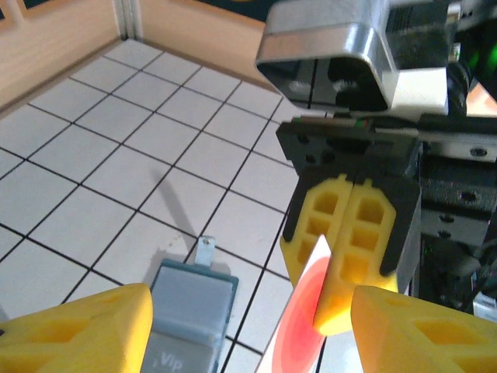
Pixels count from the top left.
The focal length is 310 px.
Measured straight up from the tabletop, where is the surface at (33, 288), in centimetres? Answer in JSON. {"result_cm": 0.0}
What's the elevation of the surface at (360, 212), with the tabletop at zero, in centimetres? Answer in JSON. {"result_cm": 29.0}
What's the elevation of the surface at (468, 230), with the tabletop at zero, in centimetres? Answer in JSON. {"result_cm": 27.5}
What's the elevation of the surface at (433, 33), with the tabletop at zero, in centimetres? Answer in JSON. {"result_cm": 35.6}
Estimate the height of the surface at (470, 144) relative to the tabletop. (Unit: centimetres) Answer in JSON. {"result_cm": 31.6}
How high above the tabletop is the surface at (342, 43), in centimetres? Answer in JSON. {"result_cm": 35.0}
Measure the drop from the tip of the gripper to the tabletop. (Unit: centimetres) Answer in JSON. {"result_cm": 29.6}
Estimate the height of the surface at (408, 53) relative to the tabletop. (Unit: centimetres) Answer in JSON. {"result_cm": 34.8}
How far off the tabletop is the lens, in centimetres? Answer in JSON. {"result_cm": 39.0}
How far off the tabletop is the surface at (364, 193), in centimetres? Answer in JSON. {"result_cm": 29.5}
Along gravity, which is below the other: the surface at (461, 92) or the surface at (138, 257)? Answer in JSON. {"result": "surface at (138, 257)"}
